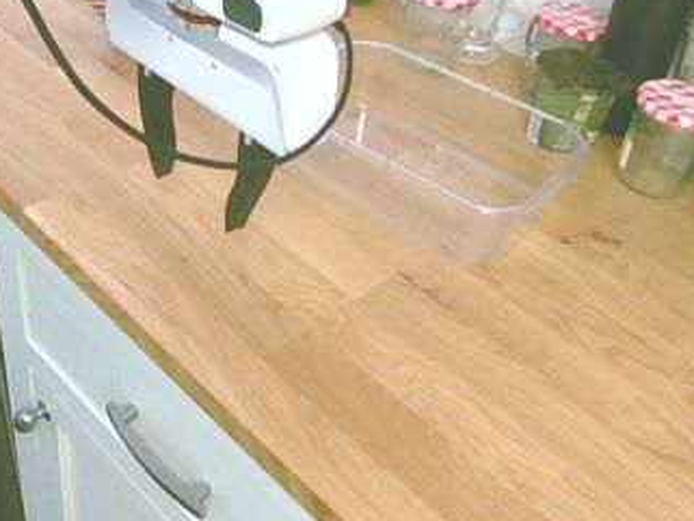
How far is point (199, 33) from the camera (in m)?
0.56
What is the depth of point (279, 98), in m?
0.52
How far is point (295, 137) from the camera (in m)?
0.52
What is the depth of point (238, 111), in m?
0.55
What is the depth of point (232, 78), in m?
0.55
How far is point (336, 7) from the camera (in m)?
0.51
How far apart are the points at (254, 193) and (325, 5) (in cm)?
15.7
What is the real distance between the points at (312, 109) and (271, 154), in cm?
7.2
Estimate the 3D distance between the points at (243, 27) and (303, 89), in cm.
5.2
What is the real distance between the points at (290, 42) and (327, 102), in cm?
4.9
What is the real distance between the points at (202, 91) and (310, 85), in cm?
9.3
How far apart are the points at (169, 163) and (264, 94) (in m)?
0.16
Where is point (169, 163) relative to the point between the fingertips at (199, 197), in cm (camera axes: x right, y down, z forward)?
-2.5, -2.8, 1.7
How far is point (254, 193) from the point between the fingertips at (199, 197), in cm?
6.3
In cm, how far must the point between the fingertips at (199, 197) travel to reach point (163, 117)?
6.7
